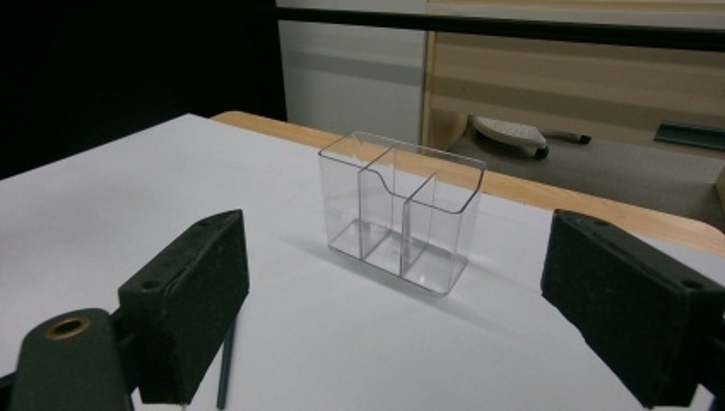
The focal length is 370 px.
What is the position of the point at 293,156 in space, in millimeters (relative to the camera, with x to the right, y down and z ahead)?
(-99, -70, 537)

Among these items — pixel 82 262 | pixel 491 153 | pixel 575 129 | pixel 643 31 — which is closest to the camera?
pixel 82 262

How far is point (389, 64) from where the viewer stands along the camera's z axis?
1.53 metres

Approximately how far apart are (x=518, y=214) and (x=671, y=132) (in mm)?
1117

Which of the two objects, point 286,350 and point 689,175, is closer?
point 286,350

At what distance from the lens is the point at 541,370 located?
0.25m

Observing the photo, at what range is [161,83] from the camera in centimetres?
130.0

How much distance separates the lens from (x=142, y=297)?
6.0 centimetres

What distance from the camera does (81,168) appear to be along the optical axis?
518 mm

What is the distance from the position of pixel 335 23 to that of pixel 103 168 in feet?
3.08

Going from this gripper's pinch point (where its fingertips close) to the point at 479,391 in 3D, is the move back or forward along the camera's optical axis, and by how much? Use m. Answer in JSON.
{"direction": "forward", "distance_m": 0.128}

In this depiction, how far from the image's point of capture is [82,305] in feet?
1.01

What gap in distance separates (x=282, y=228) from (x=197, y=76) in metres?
1.27

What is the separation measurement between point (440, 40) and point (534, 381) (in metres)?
1.39

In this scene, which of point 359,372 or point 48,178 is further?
point 48,178

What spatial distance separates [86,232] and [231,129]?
29.3 centimetres

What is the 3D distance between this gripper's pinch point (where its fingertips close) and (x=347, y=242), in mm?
236

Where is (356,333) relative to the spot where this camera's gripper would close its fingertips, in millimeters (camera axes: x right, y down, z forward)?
(-13, 90, 168)

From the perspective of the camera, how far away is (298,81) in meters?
1.83

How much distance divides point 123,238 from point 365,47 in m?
1.39

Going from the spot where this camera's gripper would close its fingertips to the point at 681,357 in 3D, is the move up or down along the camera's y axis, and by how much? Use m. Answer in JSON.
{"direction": "down", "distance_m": 0.020}

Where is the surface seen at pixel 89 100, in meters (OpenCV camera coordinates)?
(-0.819, -0.316, 1.111)

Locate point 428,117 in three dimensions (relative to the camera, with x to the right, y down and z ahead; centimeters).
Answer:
(28.1, -37.1, 157.3)

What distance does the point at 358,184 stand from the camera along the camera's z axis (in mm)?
301

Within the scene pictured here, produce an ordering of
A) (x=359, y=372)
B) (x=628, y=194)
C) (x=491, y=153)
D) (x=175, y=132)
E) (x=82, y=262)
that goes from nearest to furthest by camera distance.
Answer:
(x=359, y=372), (x=82, y=262), (x=175, y=132), (x=628, y=194), (x=491, y=153)

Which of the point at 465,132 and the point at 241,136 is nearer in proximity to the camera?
the point at 241,136

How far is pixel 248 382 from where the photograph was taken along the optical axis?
9.81 inches
